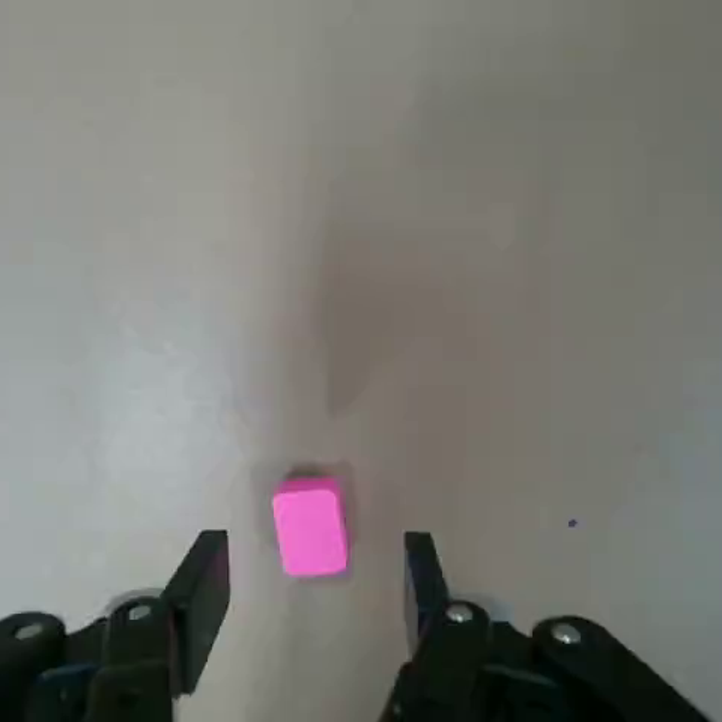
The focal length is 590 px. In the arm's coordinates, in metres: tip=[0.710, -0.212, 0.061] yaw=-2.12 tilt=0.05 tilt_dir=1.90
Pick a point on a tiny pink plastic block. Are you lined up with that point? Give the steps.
Tiny pink plastic block: at (307, 504)
Going straight down, the gripper lands at: (332, 490)
Gap right in the image ≈ -0.009 m
Gap up in the image ≈ -0.005 m
Image right, in the arm's axes = (cos(yaw), sin(yaw)) = (cos(-2.12), sin(-2.12)) = (-0.522, -0.853)
Image up, in the arm's axes = (-sin(yaw), cos(yaw)) = (0.853, -0.522)
Move = gap right × image right + gap up × image up = -0.009 × (-0.522, -0.853) + (-0.005) × (0.853, -0.522) = (0.000, 0.010) m
New position = tip + move = (0.710, -0.212) + (0.000, 0.010) = (0.710, -0.202) m
Distance to move = √(0.000² + 0.010²) = 0.010 m
Lined up (within 0.02 m)? 0.010 < 0.02, so yes
